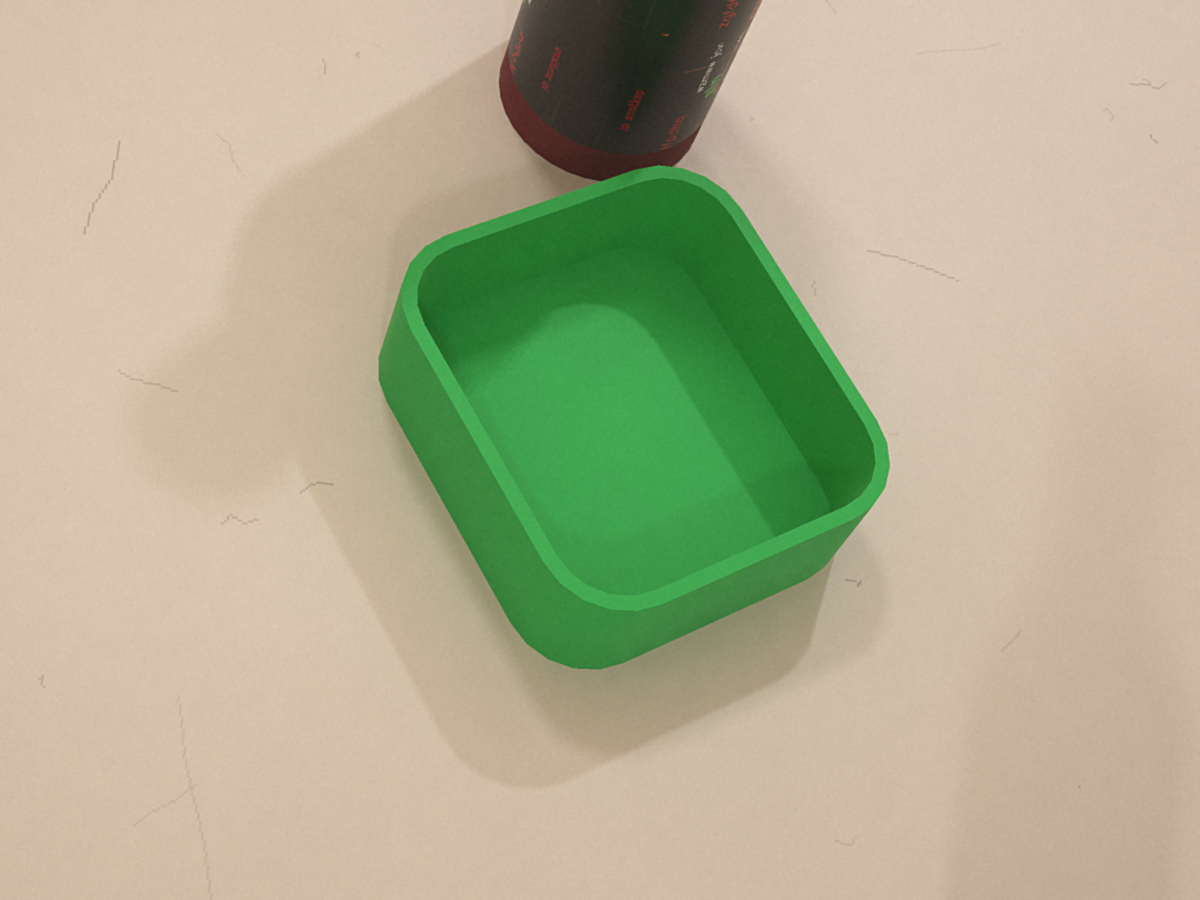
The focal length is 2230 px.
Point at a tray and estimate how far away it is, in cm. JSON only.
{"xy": [627, 413], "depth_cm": 63.6}
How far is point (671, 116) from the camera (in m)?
0.652
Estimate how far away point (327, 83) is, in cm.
66.8
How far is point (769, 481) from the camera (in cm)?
63.7
